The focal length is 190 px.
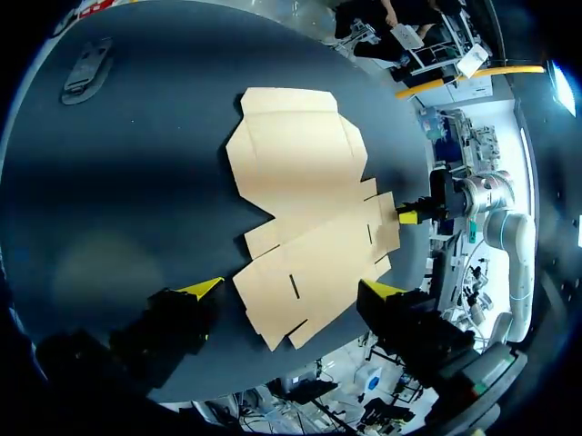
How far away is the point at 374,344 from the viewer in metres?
1.703

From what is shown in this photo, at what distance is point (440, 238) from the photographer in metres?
1.826

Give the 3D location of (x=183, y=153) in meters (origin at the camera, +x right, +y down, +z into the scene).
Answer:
(-0.122, -0.066, 0.183)

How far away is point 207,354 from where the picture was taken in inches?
7.44

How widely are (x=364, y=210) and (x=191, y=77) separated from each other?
1.192ft

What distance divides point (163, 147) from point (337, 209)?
26.9 cm

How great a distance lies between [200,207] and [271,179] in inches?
3.77

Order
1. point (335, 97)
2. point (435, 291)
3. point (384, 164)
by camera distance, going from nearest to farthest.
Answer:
1. point (335, 97)
2. point (384, 164)
3. point (435, 291)

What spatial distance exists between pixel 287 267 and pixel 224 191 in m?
0.133

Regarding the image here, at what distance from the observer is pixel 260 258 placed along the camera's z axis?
9.24 inches

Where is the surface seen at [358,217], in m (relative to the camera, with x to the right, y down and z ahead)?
(0.123, 0.008, 0.343)

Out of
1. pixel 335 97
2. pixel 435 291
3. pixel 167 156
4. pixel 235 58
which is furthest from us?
pixel 435 291

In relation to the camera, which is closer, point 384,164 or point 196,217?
point 196,217

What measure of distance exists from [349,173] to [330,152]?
5.6 centimetres

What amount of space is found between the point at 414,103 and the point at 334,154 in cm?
375.7

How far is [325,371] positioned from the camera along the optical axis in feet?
4.604

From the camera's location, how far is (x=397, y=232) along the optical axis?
1.428 ft

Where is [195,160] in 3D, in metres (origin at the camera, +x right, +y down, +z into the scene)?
(-0.109, -0.060, 0.192)

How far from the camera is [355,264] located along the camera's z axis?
340mm

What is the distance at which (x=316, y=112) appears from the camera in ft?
0.934

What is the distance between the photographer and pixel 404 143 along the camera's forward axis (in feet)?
1.610

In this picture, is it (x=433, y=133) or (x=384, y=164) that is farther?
(x=433, y=133)

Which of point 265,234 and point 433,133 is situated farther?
point 433,133
